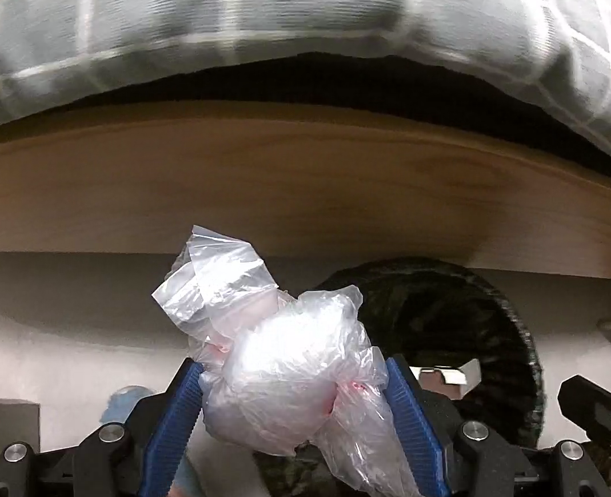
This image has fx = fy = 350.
<question>How far does the surface at <310, 383> lie from the point of view of this shot? [centimeters]</question>
<answer>8.2</answer>
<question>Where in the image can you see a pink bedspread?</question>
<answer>not found</answer>
<question>Depth-wise, which is further back, the surface at <301, 74> or the surface at <140, 64>?</question>
<answer>surface at <301, 74></answer>
